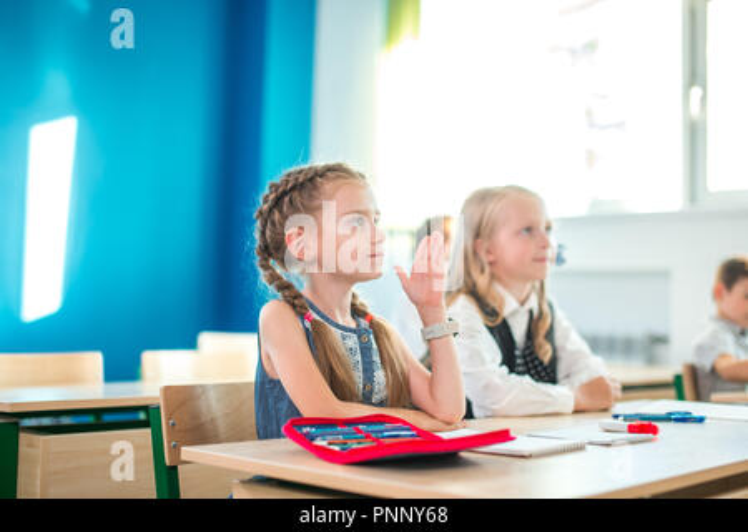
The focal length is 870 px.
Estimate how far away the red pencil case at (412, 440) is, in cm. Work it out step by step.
Edges: (292, 441), (511, 433)
True span parallel to the image plane: about 30.5 cm
Span in the image = sqrt((511 - 292)^2 + (441 - 433)^2) = 219 px
Depth = focal length * true span / span in the image = 870 * 30.5 / 219 = 121.2 cm
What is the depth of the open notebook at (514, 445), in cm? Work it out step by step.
Edges: (437, 434), (581, 449)
True span parallel to the image plane: about 21.2 cm
Span in the image = sqrt((581 - 437)^2 + (449 - 434)^2) = 145 px
Depth = focal length * true span / span in the image = 870 * 21.2 / 145 = 127.2 cm
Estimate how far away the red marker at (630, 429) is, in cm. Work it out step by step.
Edges: (600, 425), (659, 429)
True span parallel to the image plane: about 10.3 cm
Span in the image = sqrt((659 - 600)^2 + (429 - 425)^2) = 59 px
Depth = focal length * true span / span in the image = 870 * 10.3 / 59 = 151.9 cm
